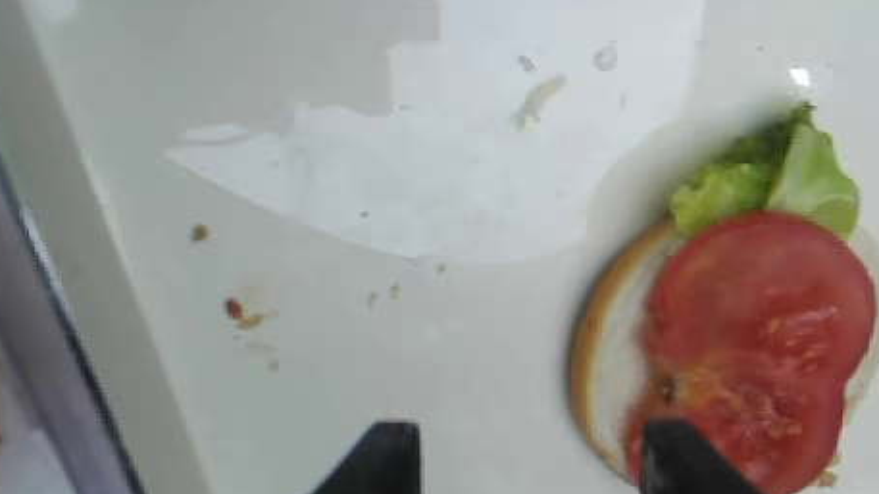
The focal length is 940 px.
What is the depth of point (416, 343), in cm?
23.7
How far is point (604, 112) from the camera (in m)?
0.227
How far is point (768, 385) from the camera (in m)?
0.240
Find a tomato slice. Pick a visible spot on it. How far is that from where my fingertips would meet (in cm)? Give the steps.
Where the fingertips would meet: at (535, 489), depth ≈ 12.1 cm
Tomato slice: at (762, 308), depth ≈ 23.1 cm
Ahead = object depth - fingertip depth = 23.1 - 12.1 = 11.0 cm
Right of the fingertips ≈ 5.7 cm
Down from the fingertips ≈ -1.9 cm
Total distance = √(ahead² + right² + down²) = √(11.0² + 5.7² + (-1.9)²) = 12.5 cm
